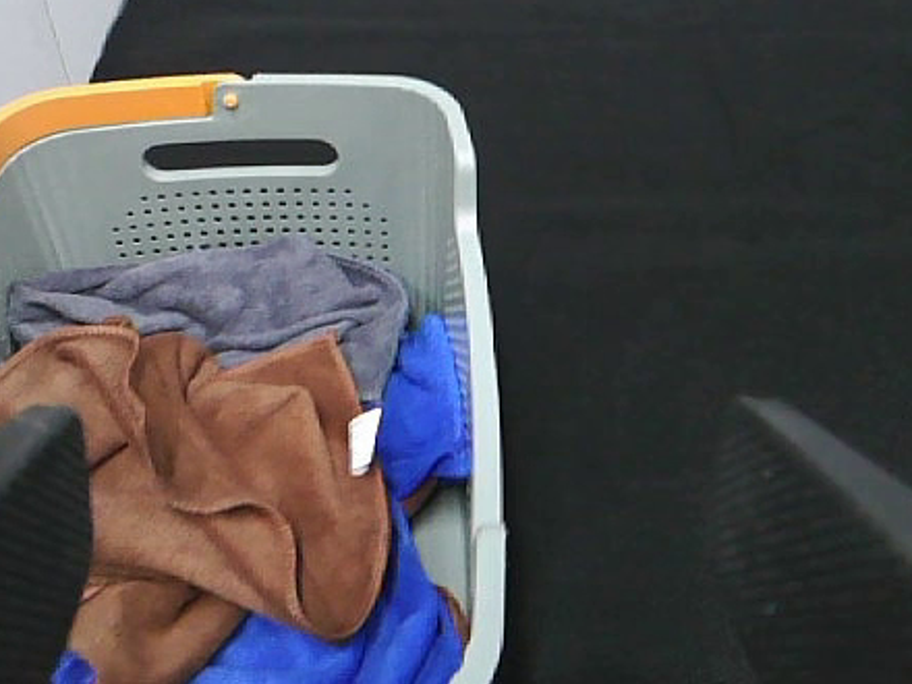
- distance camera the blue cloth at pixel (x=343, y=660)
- 0.437 m from the camera.
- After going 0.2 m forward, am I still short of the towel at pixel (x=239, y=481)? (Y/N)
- Y
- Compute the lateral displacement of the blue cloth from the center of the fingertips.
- For the blue cloth: 0.021 m to the left.
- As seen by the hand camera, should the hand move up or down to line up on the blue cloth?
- Down, in its own frame.
